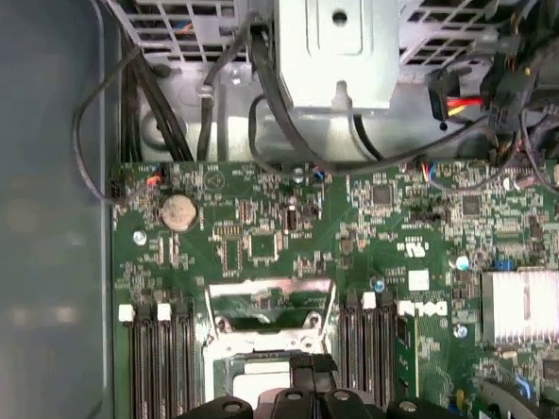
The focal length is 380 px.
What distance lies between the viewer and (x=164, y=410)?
0.710 ft

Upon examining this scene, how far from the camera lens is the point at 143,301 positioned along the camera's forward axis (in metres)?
0.218

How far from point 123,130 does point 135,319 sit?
0.115m

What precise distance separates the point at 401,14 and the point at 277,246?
13.9cm

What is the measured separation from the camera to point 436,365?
0.758 feet

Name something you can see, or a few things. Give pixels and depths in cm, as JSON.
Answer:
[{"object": "finned heatsink", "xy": [520, 304], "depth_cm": 22.4}, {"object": "cpu cover", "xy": [268, 302], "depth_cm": 22.4}, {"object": "metal cage", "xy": [338, 35], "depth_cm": 14.8}]

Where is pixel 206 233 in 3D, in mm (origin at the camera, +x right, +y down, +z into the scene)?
(-43, 14, 222)

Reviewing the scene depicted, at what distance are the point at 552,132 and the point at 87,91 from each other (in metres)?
0.285

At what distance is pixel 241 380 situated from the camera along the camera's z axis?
0.214 meters

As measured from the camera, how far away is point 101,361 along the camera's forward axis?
20.7cm

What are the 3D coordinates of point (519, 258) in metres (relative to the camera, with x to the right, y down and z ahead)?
(0.154, 0.031, 0.236)

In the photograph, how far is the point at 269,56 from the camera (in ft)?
0.517

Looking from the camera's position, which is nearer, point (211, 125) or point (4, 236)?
point (4, 236)

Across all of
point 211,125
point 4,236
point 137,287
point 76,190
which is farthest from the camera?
point 211,125

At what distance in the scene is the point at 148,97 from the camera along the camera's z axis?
228 millimetres

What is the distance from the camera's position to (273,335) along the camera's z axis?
0.214 metres

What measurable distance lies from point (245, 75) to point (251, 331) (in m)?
0.157

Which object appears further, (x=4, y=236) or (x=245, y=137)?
(x=245, y=137)
